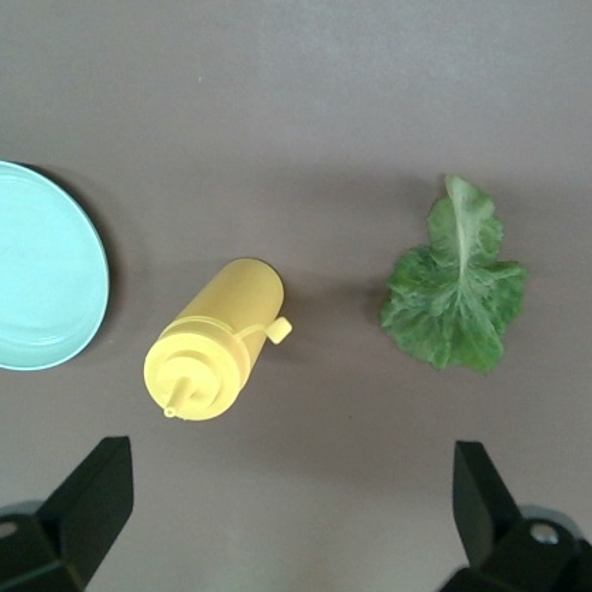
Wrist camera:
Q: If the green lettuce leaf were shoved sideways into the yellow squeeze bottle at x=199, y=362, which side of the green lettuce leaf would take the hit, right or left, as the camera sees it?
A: left
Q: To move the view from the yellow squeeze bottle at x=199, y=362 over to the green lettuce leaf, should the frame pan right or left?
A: right
